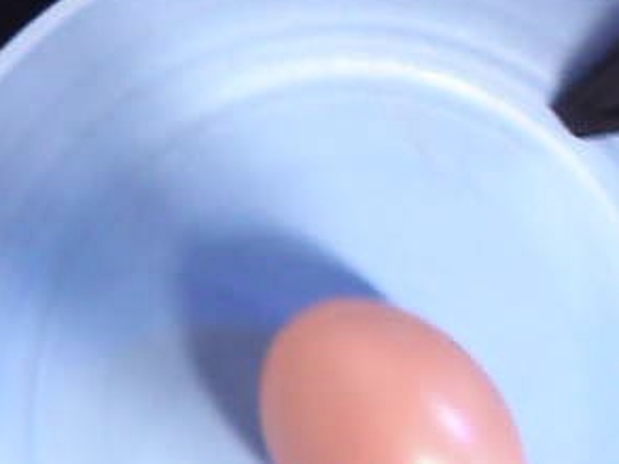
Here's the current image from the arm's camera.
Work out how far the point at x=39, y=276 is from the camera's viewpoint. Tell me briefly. Depth: 22.3 centimeters.
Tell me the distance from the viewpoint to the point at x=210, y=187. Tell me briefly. About 23.6 centimeters.
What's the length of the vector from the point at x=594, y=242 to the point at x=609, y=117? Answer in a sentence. The distance is about 4.1 centimeters.
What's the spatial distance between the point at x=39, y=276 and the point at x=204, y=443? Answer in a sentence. It's about 5.4 centimeters.
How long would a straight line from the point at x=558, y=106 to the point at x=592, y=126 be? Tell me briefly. Just about 1.6 centimeters.
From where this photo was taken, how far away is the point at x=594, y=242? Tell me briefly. About 24.3 centimeters from the camera.
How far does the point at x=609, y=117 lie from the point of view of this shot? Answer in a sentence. The point at x=609, y=117 sits about 21.4 centimeters away.
